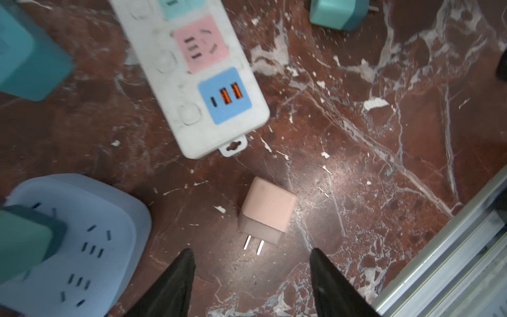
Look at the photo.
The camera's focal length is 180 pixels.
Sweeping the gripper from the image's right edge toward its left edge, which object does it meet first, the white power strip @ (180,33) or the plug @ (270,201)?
the plug
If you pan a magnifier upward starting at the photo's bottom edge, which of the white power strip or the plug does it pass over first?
the plug
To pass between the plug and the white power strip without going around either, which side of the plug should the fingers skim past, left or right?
left
